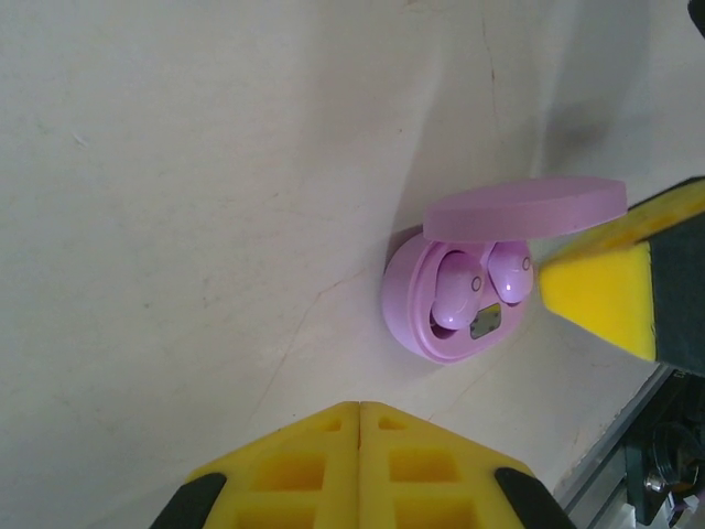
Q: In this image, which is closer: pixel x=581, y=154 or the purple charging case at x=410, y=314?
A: purple charging case at x=410, y=314
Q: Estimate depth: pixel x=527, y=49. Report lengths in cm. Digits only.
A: 16.5
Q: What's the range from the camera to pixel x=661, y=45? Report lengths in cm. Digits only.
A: 24.5
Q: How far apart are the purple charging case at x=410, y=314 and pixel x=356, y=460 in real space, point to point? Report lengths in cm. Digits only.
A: 5.8
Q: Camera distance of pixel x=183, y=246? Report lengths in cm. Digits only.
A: 9.4
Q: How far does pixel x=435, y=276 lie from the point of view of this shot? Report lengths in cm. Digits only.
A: 12.4
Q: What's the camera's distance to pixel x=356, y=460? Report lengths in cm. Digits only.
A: 6.7
